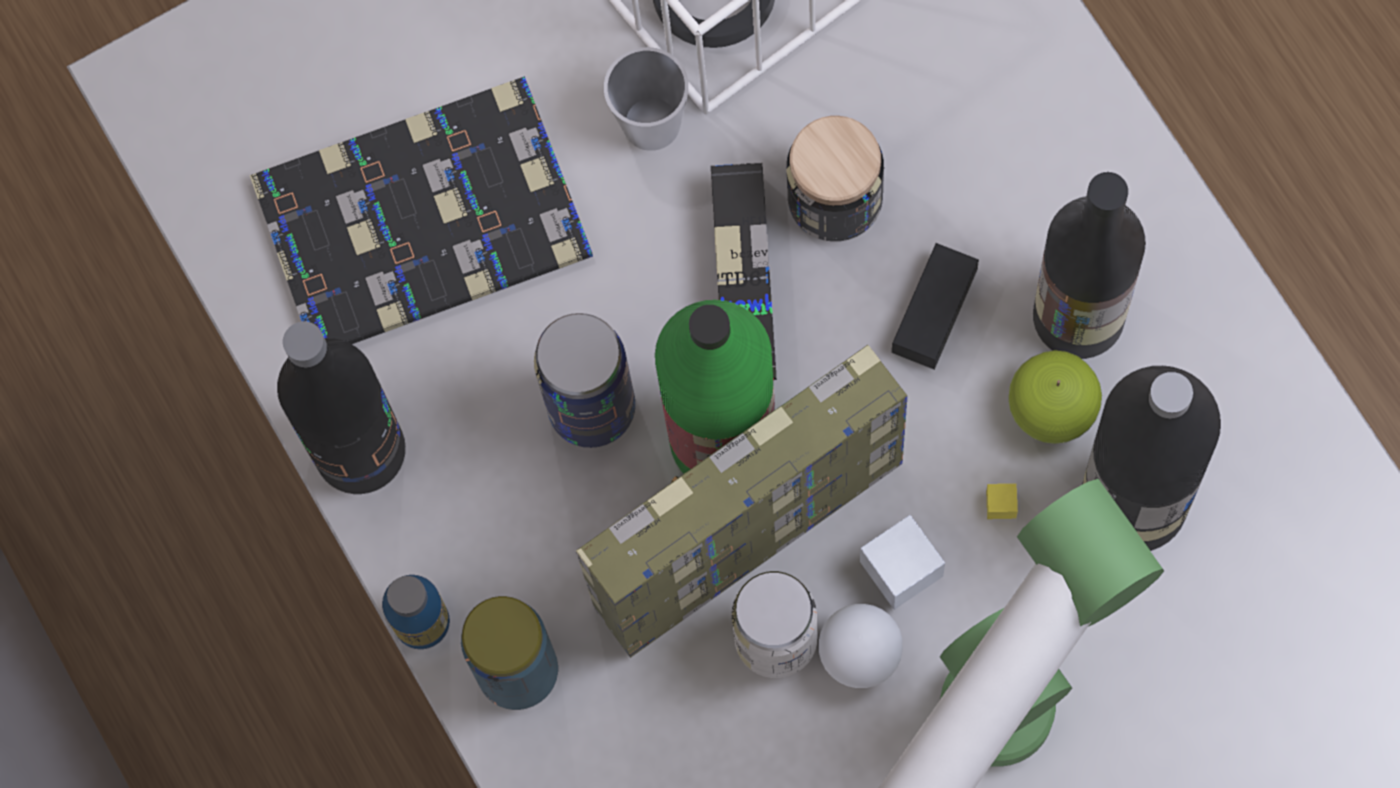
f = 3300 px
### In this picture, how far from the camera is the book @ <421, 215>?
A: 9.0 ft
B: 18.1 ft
A

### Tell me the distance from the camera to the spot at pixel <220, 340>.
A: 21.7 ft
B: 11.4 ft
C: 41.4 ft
B

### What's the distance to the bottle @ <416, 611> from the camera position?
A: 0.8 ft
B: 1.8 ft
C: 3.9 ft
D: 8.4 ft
D

